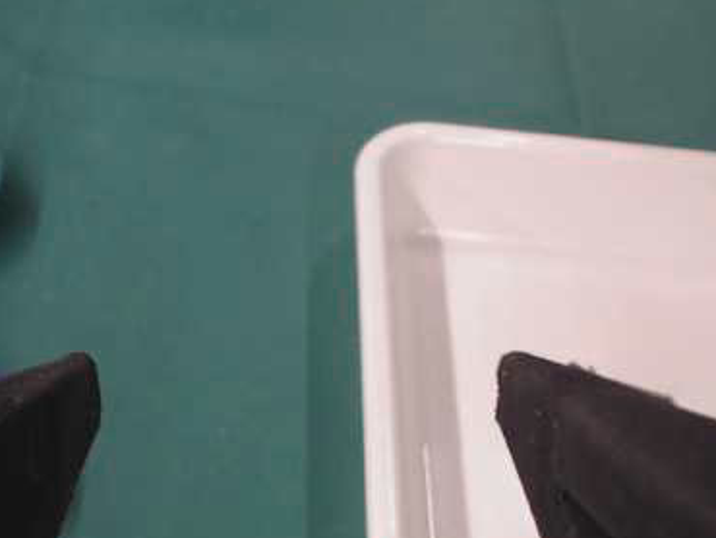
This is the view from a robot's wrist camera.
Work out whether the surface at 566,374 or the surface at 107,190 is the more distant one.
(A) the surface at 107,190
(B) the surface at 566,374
A

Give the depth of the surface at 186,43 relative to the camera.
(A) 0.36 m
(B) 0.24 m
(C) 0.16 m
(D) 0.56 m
D

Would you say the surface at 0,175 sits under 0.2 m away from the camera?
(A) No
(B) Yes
A

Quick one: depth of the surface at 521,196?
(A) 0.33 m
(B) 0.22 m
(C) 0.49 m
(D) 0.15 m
C

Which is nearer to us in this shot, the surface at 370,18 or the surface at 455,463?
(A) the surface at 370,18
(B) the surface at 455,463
B

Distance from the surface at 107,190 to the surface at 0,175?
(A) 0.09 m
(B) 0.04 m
B

